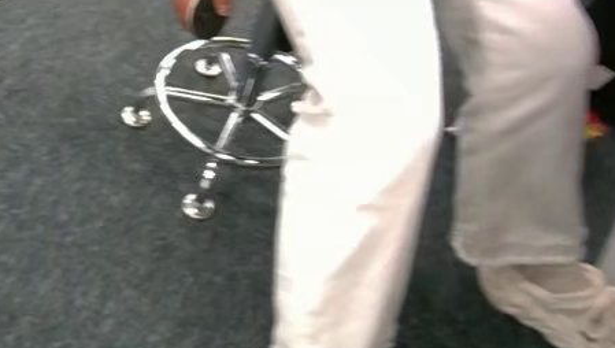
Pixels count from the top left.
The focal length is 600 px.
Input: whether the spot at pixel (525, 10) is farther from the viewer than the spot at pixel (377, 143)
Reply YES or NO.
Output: YES.
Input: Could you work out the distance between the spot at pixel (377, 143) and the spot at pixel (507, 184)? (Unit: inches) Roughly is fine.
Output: I'd say 15 inches.
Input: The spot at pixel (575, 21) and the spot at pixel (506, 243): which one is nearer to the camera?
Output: That would be the spot at pixel (575, 21).
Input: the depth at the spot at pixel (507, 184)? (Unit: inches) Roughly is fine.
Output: 34 inches, roughly.
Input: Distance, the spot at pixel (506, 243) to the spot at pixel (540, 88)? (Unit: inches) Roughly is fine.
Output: 9 inches
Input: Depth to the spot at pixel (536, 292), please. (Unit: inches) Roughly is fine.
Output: 37 inches from the camera.
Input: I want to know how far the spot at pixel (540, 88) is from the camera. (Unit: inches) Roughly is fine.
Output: Its depth is about 32 inches.
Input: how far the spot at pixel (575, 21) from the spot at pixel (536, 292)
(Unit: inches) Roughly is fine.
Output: Best guess: 16 inches.
